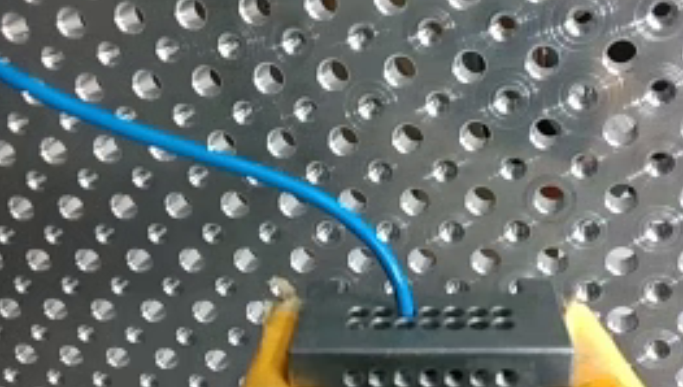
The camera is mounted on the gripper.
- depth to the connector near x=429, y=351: 11 cm
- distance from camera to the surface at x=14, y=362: 32 cm
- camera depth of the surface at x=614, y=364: 11 cm
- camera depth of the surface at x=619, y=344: 23 cm
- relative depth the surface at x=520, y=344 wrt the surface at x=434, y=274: -14 cm
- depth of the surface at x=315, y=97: 23 cm
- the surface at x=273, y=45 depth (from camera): 23 cm
